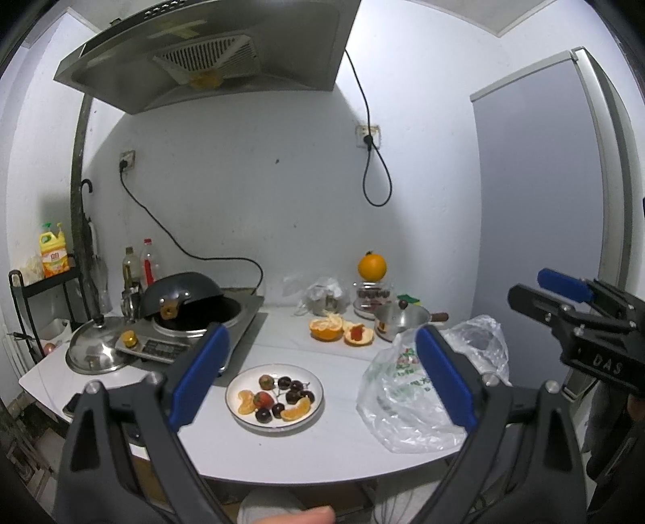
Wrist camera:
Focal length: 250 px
**Question:** Hey, which is nearer the camera, the white bowl or the printed plastic bag seen at (399, 406)?
**Answer:** printed plastic bag

**Question:** I'd like to know the width of the whole orange seen at (373, 268). (in centimeters)
**Answer:** 8.9

